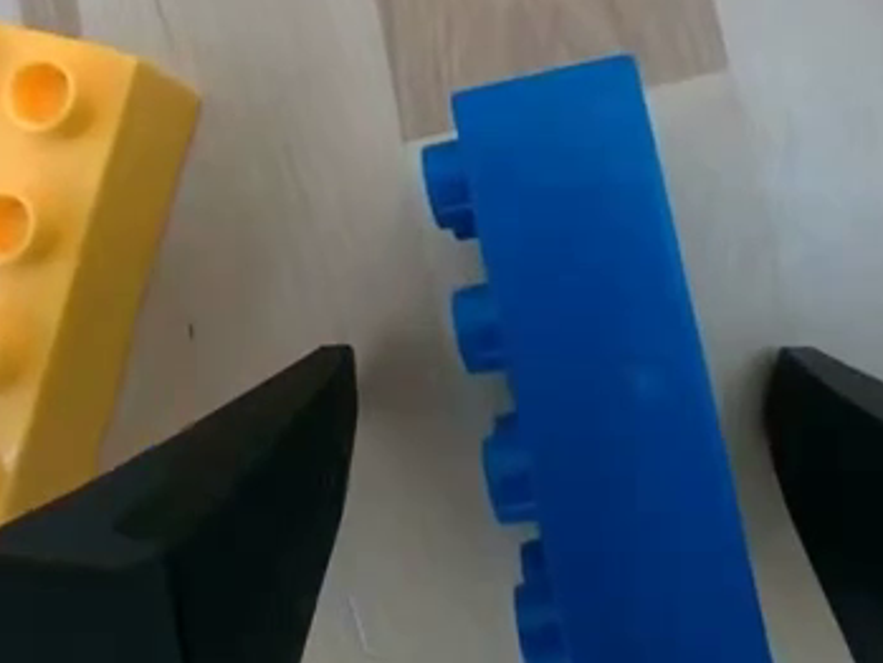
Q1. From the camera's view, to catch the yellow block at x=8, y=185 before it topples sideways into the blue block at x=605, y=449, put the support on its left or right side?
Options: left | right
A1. right

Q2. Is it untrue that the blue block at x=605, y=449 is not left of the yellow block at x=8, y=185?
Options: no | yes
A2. no

